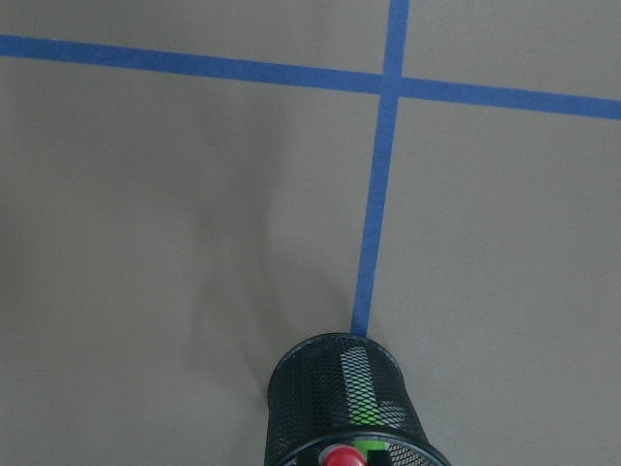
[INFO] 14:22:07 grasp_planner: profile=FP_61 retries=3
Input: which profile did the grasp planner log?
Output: The grasp planner logged profile FP_61.
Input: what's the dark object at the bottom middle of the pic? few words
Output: A black mesh cup
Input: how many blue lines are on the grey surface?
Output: There are two blue lines.
Input: In this picture, how far from the camera is pixel (100, 79) in centimetres? Number only.
Output: 23.0
Input: How far into the scene is pixel (20, 349), counting from the camera in centimetres? Number only.
Output: 25.9
Input: Pixel (61, 374) vs the cup at pixel (349, 389): is the first one farther from the camera? Yes or no?
Output: Yes.
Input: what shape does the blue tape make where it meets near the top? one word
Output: Cross
Input: Next, the distance between pixel (61, 374) and the cup at pixel (349, 389). (Unit: centimetres) Number only.
Output: 17.2
